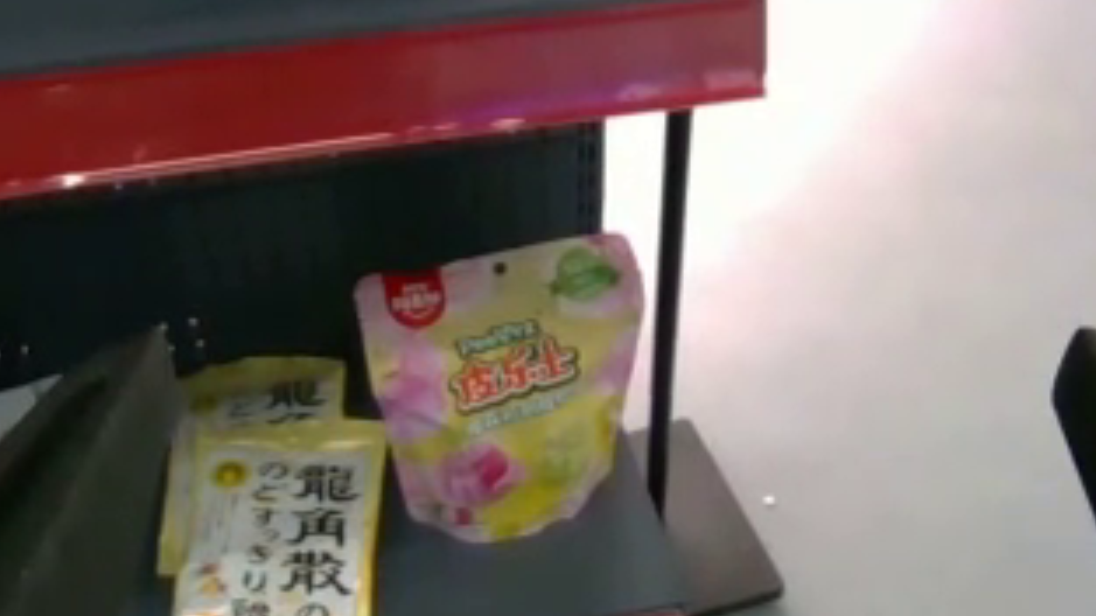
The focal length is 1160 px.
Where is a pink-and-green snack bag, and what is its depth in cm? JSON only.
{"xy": [498, 334], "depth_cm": 69.5}
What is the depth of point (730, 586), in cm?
139.7
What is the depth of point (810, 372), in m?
1.708
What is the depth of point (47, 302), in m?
0.837
